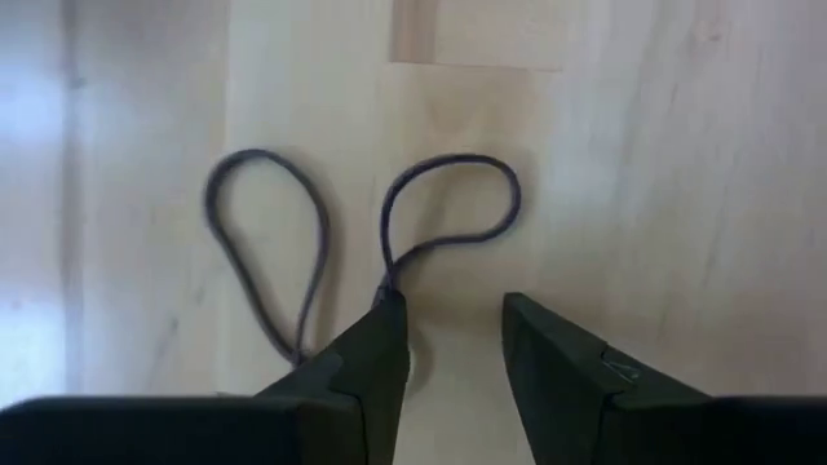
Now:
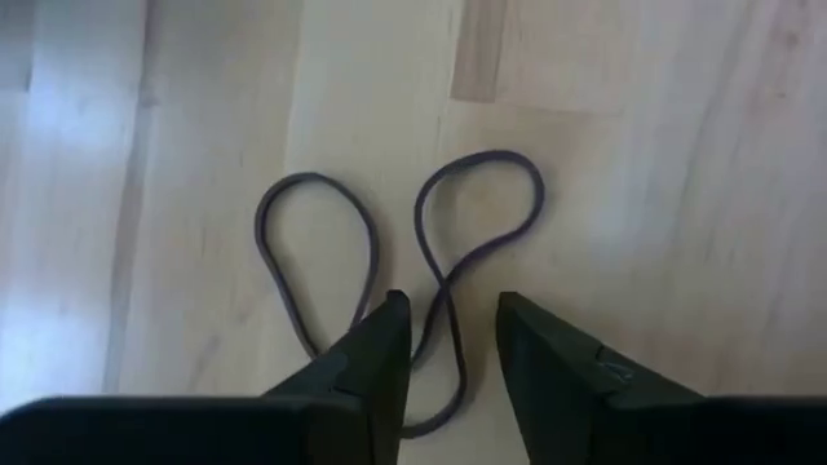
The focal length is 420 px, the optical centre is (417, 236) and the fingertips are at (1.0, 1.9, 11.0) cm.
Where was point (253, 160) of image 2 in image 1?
[197, 141]
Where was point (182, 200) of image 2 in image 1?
[129, 185]
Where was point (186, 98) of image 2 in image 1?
[116, 76]
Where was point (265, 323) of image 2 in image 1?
[221, 301]
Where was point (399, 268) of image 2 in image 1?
[350, 245]
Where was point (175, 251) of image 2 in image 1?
[126, 237]
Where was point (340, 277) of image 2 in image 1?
[292, 253]
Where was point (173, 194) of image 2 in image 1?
[118, 179]
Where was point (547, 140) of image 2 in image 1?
[488, 104]
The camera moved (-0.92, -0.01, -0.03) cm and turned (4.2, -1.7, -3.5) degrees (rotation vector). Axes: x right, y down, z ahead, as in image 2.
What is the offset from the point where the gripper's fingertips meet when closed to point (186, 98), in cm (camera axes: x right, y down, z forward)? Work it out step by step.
In image 1: (116, 76)
Lens distortion: small
With the camera's turn undone = (116, 76) rotated by (-4.2, 1.7, 3.5) degrees = (151, 96)
Disparity in x = 151 - 186 = -35 px
Pixels from centre = 151 - 417 = -266 px
Depth = (focal length × move right - pixels from centre × move ahead) / disparity = (420 × (-0.92) - (-266) × (-0.03)) / (-35) = (-386.4 - 7.98) / (-35) = -394.38 / (-35) = 11.3 cm
Right of the camera = (x - centre x) × depth / focal length = (186 - 417) × 11.3 / 420 = -6.2 cm
Down from the camera = (y - centre y) × depth / focal length = (98 - 236) × 11.3 / 420 = -3.7 cm
Offset = (right, down, depth) - fingertips = (-6.2, -3.7, 11.3) - (1.0, 1.9, 11.0) = (-7.2, -5.6, 0.3) cm
Is that point where the fingertips would close? no
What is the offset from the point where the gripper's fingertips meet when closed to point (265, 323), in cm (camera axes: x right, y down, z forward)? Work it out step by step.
In image 1: (221, 301)
Lens distortion: small
With the camera's turn undone = (221, 301) rotated by (-4.2, 1.7, 3.5) degrees = (229, 320)
Disparity in x = 229 - 265 = -36 px
Pixels from centre = 229 - 417 = -188 px
Depth = (focal length × move right - pixels from centre × move ahead) / disparity = (420 × (-0.92) - (-188) × (-0.03)) / (-36) = (-386.4 - 5.64) / (-36) = -392.04 / (-36) = 10.9 cm
Right of the camera = (x - centre x) × depth / focal length = (265 - 417) × 10.9 / 420 = -3.9 cm
Down from the camera = (y - centre y) × depth / focal length = (323 - 236) × 10.9 / 420 = 2.3 cm
Offset = (right, down, depth) - fingertips = (-3.9, 2.3, 10.9) - (1.0, 1.9, 11.0) = (-4.9, 0.4, -0.1) cm
Is that point where the fingertips would close? maybe
